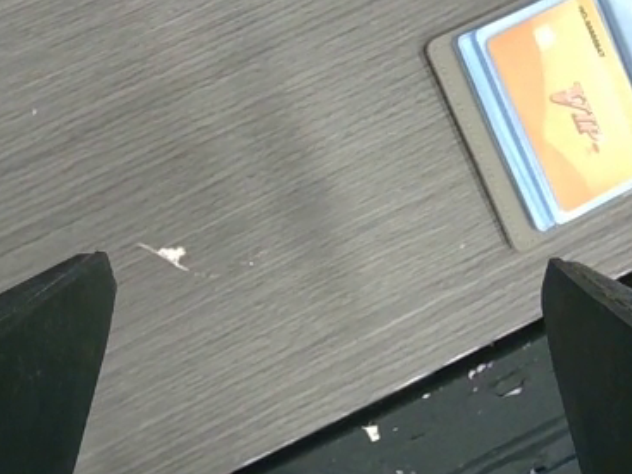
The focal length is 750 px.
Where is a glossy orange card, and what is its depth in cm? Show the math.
Pixel: (555, 54)
Edges: (536, 15), (614, 186)
Apparent size = √((614 − 536)² + (186 − 15)²) = 188 px
Real size ≈ 8.5 cm
Distance from the camera = focal length × real size ÷ apparent size = 750 × 8.5 ÷ 188 = 33.9 cm
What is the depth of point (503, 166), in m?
0.336
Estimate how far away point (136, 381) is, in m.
0.321
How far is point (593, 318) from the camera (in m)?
0.122
